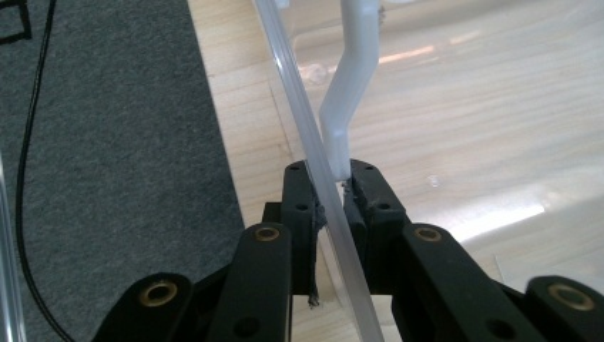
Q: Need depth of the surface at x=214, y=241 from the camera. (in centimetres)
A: 77.2 centimetres
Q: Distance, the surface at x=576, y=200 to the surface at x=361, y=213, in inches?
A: 7.0 inches
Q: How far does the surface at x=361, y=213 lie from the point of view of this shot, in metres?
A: 0.086 metres
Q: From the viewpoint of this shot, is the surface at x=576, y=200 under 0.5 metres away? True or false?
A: True
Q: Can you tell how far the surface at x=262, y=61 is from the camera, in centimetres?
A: 18.1 centimetres
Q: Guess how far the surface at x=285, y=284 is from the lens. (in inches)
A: 2.3 inches
